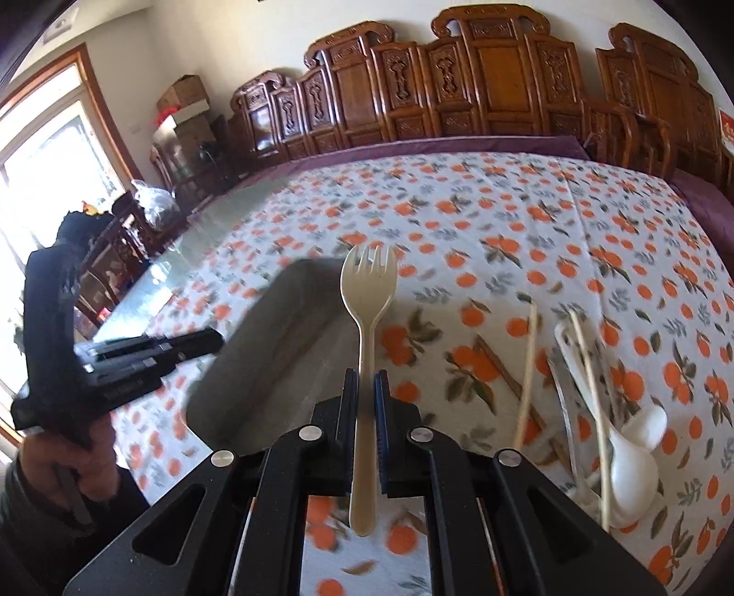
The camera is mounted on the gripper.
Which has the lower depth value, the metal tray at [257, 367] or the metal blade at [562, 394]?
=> metal blade
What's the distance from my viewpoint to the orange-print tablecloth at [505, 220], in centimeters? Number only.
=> 33.3
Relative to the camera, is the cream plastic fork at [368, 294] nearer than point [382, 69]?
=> Yes
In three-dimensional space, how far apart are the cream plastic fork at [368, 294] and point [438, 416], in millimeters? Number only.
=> 111
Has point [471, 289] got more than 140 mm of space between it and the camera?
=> Yes
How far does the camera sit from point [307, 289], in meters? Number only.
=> 0.327
